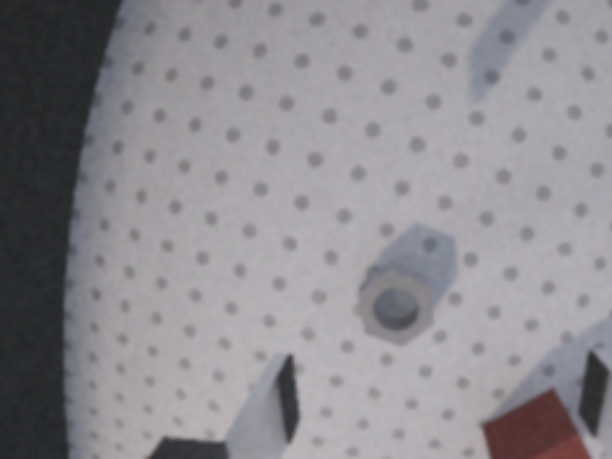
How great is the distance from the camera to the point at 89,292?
0.251 metres

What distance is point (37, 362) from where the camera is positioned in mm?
370

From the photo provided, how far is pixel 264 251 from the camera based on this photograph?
0.225m

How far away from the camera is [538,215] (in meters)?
0.195

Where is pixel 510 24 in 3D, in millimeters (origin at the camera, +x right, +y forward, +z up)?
(85, 183, 96)

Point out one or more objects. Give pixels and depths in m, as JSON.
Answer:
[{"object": "nut", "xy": [396, 326], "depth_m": 0.207}, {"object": "block", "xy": [540, 457], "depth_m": 0.170}]

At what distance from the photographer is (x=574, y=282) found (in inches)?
7.72

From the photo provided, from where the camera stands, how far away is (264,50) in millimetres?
208

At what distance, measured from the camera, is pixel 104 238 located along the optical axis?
243mm

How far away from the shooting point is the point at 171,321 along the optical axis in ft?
0.797
